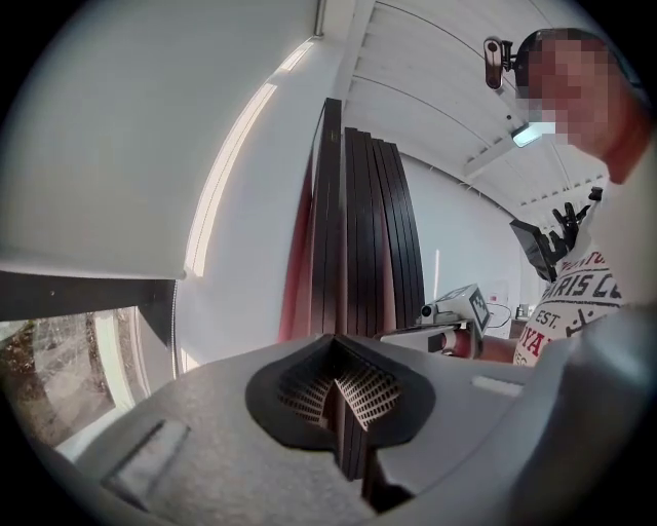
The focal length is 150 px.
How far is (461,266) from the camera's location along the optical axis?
1.574m

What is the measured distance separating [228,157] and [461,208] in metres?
2.535

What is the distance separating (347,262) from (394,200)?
30.9 centimetres

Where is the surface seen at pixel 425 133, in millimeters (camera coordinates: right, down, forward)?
(1114, -1473, 1322)

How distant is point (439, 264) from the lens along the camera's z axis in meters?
1.534

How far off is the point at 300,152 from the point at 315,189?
116 mm

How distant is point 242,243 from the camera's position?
1.038 ft

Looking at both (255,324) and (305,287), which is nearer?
(255,324)

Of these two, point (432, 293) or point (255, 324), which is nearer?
point (255, 324)

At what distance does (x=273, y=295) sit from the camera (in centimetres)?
31.1

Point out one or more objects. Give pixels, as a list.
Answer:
- blind (123, 154)

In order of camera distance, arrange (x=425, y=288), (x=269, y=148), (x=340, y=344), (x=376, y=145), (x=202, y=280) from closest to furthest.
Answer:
(x=340, y=344), (x=202, y=280), (x=269, y=148), (x=376, y=145), (x=425, y=288)

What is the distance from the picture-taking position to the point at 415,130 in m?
1.339

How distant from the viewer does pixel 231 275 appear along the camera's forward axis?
0.304 m

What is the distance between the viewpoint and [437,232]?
158.4 cm

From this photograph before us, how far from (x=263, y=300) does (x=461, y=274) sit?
2160 millimetres

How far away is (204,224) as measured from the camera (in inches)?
11.95

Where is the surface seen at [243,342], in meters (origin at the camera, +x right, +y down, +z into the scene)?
(-0.187, 0.181, 0.290)
